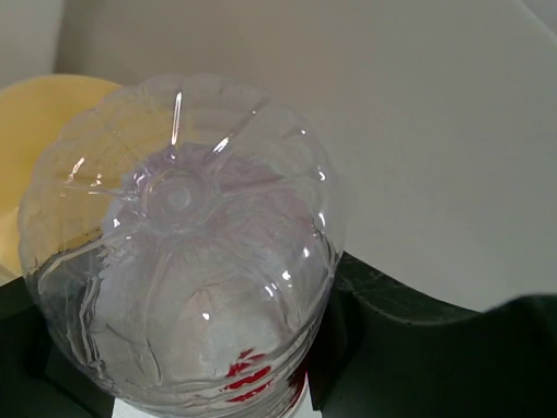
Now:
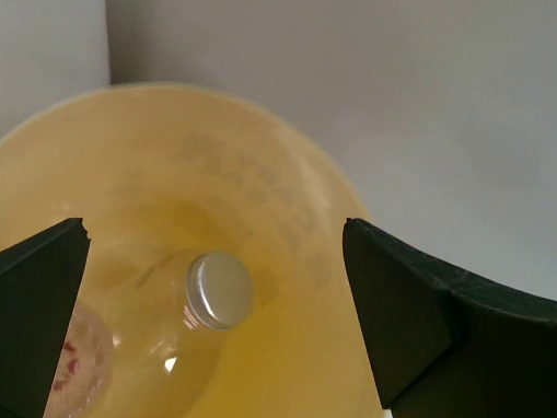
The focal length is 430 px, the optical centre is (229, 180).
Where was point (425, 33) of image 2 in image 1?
[244, 83]
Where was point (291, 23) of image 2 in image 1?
[175, 72]
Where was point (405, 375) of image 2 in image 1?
on the gripper
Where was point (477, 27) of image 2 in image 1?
[267, 82]
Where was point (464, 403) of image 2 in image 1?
on the gripper
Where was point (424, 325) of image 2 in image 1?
on the gripper
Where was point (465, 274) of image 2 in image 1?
on the gripper
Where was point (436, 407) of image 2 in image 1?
on the gripper
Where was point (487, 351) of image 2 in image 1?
on the gripper
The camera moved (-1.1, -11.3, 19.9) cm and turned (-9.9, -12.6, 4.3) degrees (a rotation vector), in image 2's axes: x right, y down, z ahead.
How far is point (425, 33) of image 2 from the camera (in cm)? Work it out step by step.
Same point in image 1: (244, 83)
Lens distortion: small
Without the rotation = (244, 83) rotated by (9.9, 12.6, -4.3) degrees = (334, -9)
Parallax in x = 334 - 425 = -91 px
Pixels from centre = 334 - 229 = 105 px
Depth = (focal length × move right - pixels from centre × move ahead) / parallax = (430 × (-1.1) - 105 × 19.9) / (-91) = (-473 - 2089.5) / (-91) = -2562.5 / (-91) = 28.2 cm
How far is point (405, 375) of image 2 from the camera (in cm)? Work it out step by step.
Same point in image 1: it moves with the camera, so can't triangulate
Depth by eye ≈ 9.7 cm
